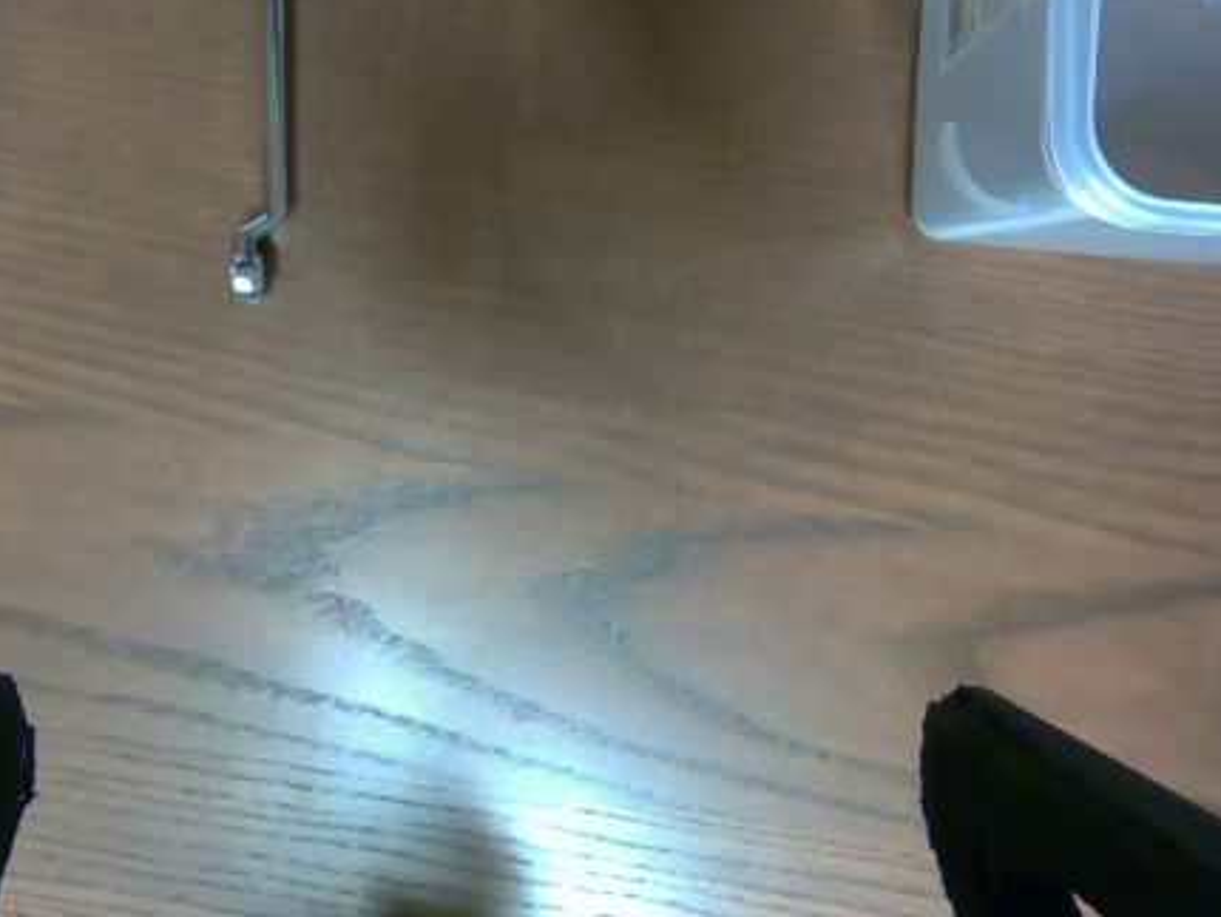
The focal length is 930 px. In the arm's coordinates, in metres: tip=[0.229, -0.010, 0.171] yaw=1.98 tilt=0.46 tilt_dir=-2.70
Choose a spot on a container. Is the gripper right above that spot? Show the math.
Container: pixel (1148, 120)
Where the gripper would land: (484, 519)
Error right in the picture ≈ 0.195 m
Error up in the picture ≈ 0.119 m
Picture right, in the arm's axes = (cos(yaw), sin(yaw)) = (cos(1.98), sin(1.98)) = (-0.398, 0.917)
Picture up, in the arm's axes = (-sin(yaw), cos(yaw)) = (-0.917, -0.398)
Move = error right × picture right + error up × picture up = 0.195 × (-0.398, 0.917) + 0.119 × (-0.917, -0.398) = (-0.187, 0.131) m
Target = tip + move = (0.229, -0.010) + (-0.187, 0.131) = (0.042, 0.121) m
Distance to move = √((-0.187)² + 0.131²) = 0.228 m
Lined up (within 0.02 m)? 0.228 ≥ 0.02, so no
